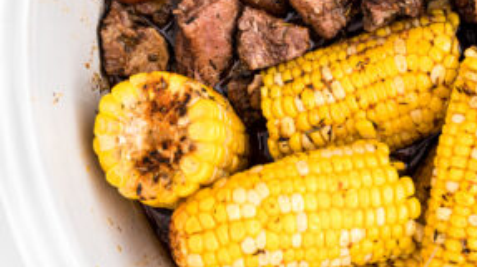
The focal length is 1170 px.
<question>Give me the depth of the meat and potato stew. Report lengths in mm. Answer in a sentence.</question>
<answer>The z-distance from the camera to the meat and potato stew is 501 millimeters.</answer>
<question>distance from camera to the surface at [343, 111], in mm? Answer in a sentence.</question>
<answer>Relative to the camera, the surface at [343, 111] sits at a depth of 494 millimeters.</answer>
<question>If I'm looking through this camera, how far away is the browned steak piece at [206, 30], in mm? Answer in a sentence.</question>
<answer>In camera coordinates, the browned steak piece at [206, 30] has a depth of 505 millimeters.</answer>
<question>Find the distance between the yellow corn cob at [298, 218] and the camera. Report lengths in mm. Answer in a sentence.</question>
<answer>From where the picture was taken, the yellow corn cob at [298, 218] is about 466 millimeters away.</answer>
